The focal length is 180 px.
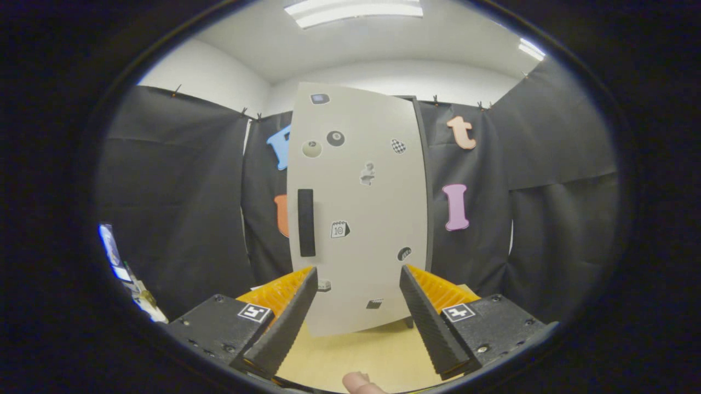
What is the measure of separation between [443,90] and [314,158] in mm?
1614

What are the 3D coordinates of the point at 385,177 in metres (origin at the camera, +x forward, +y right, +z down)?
(0.415, 0.072, -0.060)

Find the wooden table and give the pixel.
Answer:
(361,355)

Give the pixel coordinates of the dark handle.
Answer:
[306,222]

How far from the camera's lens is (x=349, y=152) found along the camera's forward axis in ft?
1.251

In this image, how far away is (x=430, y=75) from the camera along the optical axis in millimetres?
1221

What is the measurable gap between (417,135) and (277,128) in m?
1.117

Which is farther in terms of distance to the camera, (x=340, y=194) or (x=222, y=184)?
(x=222, y=184)

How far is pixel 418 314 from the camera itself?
0.086 meters

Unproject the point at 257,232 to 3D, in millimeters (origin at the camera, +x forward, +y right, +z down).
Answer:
(1026, -657, 260)

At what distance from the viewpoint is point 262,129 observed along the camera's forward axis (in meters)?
1.159

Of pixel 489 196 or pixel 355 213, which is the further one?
pixel 489 196

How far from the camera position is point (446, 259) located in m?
0.950

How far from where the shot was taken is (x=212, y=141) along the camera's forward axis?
0.793 meters

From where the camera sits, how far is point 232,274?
2.744 ft

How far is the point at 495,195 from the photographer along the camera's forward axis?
87.7 cm

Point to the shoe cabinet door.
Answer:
[358, 208]

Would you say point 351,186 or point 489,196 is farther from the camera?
point 489,196

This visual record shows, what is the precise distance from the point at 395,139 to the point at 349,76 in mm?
1751

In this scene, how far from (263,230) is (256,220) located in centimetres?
9.4
